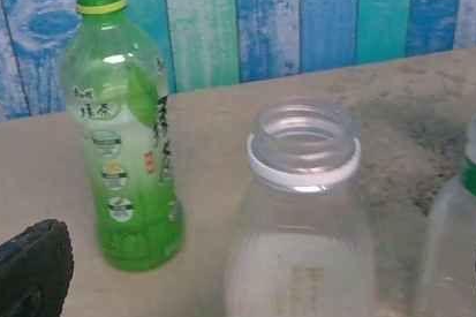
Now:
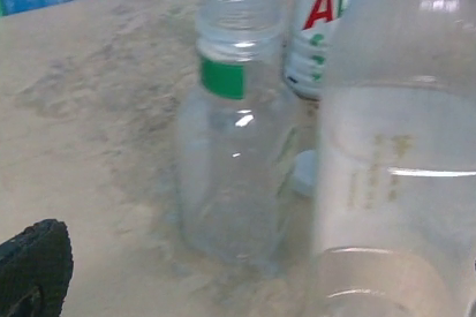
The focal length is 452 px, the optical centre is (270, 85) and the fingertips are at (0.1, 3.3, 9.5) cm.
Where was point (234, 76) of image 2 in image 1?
out of view
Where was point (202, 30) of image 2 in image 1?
[472, 140]
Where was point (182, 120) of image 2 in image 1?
[437, 212]
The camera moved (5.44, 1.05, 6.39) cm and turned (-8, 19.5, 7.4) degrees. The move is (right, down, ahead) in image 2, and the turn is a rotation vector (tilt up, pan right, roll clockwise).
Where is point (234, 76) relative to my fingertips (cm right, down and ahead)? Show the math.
In image 1: out of view, so can't triangulate
Depth by eye ≈ 20.3 cm
Right of the camera = (x − centre x) × depth ÷ focal length = (234 − 270) × 20.3 ÷ 452 = -1.6 cm
Down from the camera = (y − centre y) × depth ÷ focal length = (76 − 85) × 20.3 ÷ 452 = -0.4 cm
Offset = (right, down, depth) − fingertips = (-1.6, -0.4, 20.3) − (0.1, 3.3, 9.5) = (-1.7, -3.7, 10.8) cm
Is that point where the fingertips would close? no
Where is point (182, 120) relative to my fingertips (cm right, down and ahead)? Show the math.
In image 1: (437, 212)
Lens distortion: small
Without the rotation = (437, 212) rotated by (8, -19.5, -7.4) degrees = (284, 129)
Shift in x = 284 − 182 = 102 px
Pixels from centre = 284 − 270 = 14 px
Depth = (focal length × move right − pixels from centre × move ahead) ÷ shift = (452 × 5.44 − 14 × 6.39) ÷ 102 = (2458.88 − 89.46) ÷ 102 = 2369.42 ÷ 102 = 23.2 cm
Right of the camera = (x − centre x) × depth ÷ focal length = (182 − 270) × 23.2 ÷ 452 = -4.5 cm
Down from the camera = (y − centre y) × depth ÷ focal length = (120 − 85) × 23.2 ÷ 452 = 1.8 cm
Offset = (right, down, depth) − fingertips = (-4.5, 1.8, 23.2) − (0.1, 3.3, 9.5) = (-4.6, -1.5, 13.7) cm
Is that point where the fingertips would close? no
